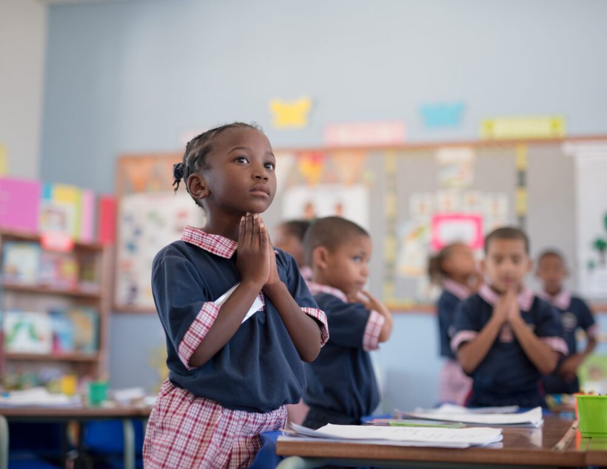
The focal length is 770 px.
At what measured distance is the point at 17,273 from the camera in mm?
4695

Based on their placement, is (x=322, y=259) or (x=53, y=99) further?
(x=53, y=99)

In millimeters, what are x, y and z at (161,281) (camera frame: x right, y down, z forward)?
(-255, 84, 1376)

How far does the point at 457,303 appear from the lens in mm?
3654

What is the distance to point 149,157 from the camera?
18.3ft

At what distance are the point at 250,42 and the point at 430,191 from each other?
67.3 inches

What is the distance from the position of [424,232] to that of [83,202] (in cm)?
235

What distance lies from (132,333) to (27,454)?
258cm

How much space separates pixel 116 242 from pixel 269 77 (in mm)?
1626

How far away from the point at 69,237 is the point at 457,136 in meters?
2.65

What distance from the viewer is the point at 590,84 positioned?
16.3ft

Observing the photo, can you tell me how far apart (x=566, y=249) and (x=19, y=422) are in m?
3.44

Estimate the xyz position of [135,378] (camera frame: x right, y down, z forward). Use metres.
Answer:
(-1.18, 1.02, 5.40)

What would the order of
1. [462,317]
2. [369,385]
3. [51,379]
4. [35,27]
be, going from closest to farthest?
[369,385] < [462,317] < [51,379] < [35,27]

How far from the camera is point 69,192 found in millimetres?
5137

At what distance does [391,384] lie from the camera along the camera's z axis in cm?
500

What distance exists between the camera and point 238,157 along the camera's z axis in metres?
1.47

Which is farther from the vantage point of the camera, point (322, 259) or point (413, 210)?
point (413, 210)

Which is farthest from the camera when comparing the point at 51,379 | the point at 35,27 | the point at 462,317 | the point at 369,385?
the point at 35,27

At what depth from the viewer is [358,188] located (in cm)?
518

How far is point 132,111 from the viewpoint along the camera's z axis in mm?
5711

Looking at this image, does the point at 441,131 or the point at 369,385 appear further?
the point at 441,131

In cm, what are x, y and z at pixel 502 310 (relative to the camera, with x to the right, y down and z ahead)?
(61, 23, 232)
